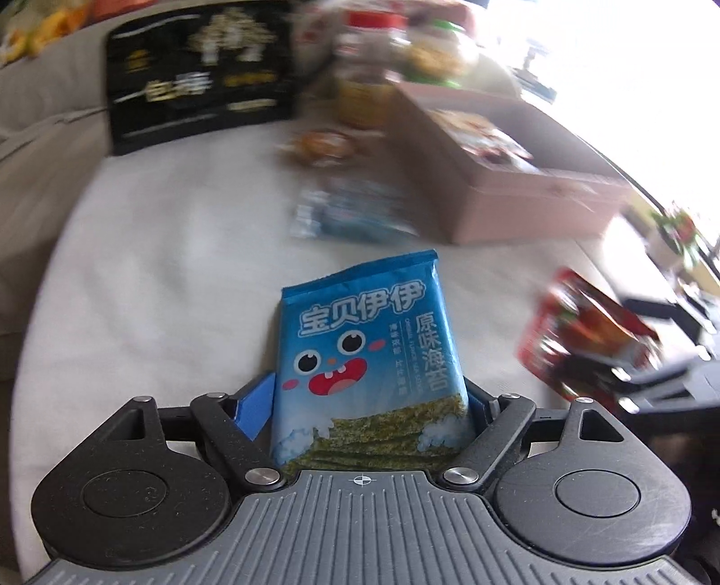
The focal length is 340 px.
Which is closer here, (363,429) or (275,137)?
(363,429)

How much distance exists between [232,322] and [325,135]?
20.9cm

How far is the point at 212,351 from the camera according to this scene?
0.550 feet

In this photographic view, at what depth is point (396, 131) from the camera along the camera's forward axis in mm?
318

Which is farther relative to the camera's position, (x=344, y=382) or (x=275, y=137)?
(x=275, y=137)

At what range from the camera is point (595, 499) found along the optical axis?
45 mm

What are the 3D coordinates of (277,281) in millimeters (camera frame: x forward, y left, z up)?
(203, 52, 9)

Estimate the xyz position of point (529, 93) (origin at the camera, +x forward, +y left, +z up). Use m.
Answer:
(1.819, -1.177, 1.423)

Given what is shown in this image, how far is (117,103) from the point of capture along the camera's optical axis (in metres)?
0.260

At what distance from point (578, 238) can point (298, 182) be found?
0.269m

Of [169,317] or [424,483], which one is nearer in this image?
[424,483]

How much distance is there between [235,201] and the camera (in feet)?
0.829

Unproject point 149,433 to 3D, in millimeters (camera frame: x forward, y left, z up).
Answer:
(65, 52, -33)

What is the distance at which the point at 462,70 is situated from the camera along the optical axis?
348 mm

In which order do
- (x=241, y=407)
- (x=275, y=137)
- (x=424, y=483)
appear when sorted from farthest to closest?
(x=275, y=137) → (x=241, y=407) → (x=424, y=483)

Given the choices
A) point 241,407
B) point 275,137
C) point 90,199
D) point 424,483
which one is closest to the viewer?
point 424,483

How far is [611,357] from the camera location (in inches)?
6.81

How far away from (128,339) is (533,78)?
8.451ft

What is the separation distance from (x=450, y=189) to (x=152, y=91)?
1.120 feet

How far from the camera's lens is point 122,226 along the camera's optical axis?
8.78 inches

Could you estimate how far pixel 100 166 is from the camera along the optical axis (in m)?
0.285

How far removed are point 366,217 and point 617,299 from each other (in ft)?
0.745

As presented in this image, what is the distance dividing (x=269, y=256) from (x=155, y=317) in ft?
0.278
